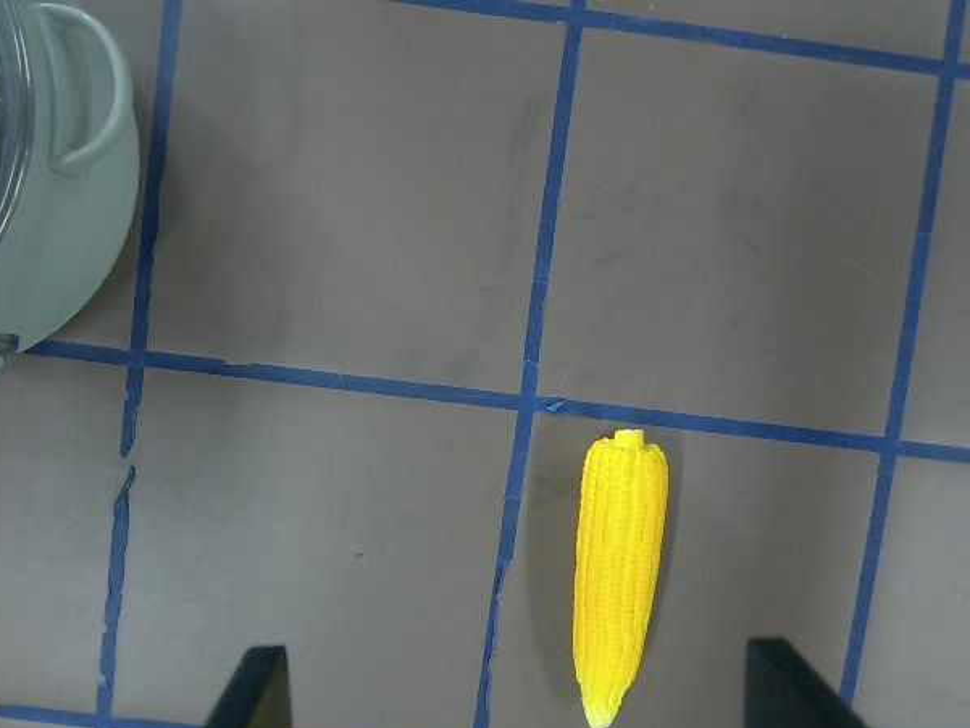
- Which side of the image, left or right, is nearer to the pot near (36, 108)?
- Left.
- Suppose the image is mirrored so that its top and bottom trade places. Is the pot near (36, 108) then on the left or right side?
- Left.
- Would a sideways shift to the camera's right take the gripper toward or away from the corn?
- Toward.
